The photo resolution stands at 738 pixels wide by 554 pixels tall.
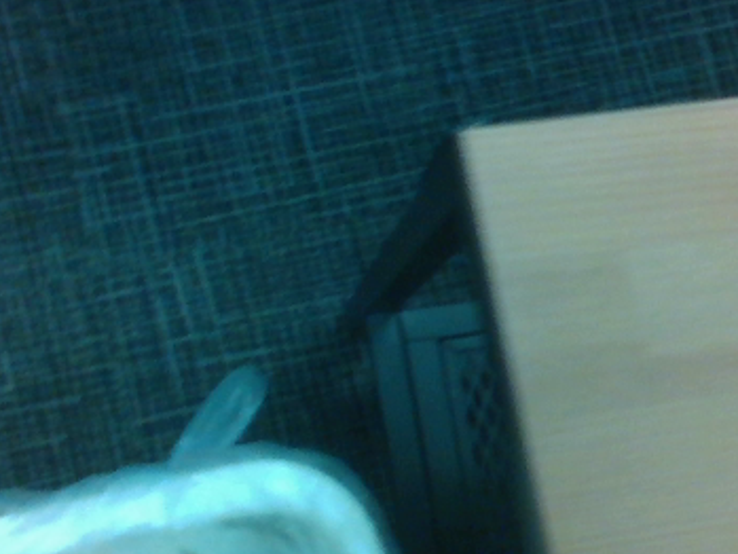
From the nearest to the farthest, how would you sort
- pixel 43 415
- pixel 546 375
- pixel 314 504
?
1. pixel 546 375
2. pixel 314 504
3. pixel 43 415

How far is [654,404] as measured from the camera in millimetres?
349

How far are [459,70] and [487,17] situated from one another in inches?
1.69

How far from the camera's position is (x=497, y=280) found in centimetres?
34.7

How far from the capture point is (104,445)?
86.6 centimetres

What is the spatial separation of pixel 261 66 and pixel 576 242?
57.5cm

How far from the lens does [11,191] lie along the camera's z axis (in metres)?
0.873

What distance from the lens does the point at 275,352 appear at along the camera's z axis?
881 mm

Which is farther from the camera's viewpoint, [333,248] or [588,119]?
[333,248]

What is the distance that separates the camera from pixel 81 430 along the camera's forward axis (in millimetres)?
866

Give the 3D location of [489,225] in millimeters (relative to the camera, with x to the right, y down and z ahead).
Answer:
(33, -14, 349)

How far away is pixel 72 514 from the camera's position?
443 millimetres

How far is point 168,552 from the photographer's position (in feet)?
1.578

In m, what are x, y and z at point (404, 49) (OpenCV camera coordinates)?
(0.025, -0.160, 0.904)

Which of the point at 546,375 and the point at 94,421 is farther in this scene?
the point at 94,421

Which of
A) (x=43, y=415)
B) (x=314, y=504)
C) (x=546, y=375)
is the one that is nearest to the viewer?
(x=546, y=375)

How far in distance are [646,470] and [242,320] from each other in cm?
55.7

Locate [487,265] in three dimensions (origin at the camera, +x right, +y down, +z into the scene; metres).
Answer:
(0.032, -0.003, 0.348)

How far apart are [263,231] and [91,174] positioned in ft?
0.400

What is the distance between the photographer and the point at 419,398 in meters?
0.870

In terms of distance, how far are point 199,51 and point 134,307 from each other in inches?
7.20

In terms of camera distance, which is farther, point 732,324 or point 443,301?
point 443,301

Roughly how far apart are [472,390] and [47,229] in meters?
0.308
